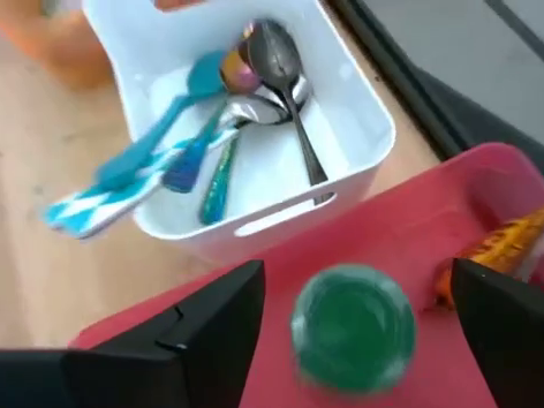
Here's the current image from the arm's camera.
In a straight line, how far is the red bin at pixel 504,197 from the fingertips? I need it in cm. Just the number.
15.5
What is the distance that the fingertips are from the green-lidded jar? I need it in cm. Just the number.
2.8
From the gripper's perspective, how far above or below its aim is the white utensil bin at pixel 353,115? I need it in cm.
up 2.7
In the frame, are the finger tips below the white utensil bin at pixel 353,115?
yes
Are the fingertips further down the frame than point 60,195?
yes
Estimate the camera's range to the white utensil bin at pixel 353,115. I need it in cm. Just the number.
24.0
